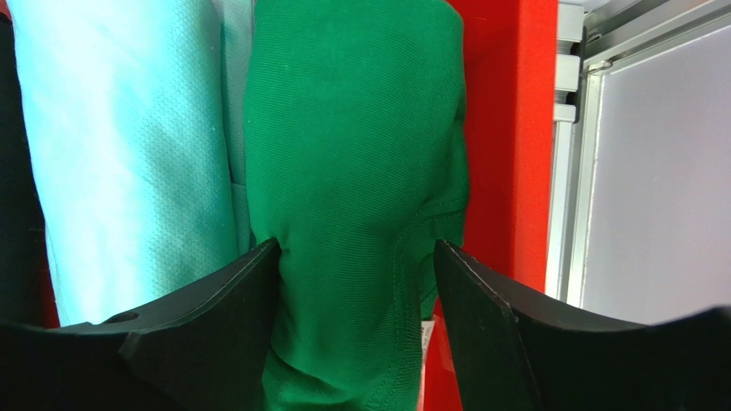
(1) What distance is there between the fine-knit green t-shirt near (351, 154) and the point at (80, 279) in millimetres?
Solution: 108 mm.
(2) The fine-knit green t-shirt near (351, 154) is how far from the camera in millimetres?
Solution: 124 mm.
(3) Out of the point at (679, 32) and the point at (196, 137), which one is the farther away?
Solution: The point at (679, 32).
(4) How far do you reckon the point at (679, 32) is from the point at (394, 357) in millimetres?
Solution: 211 mm.
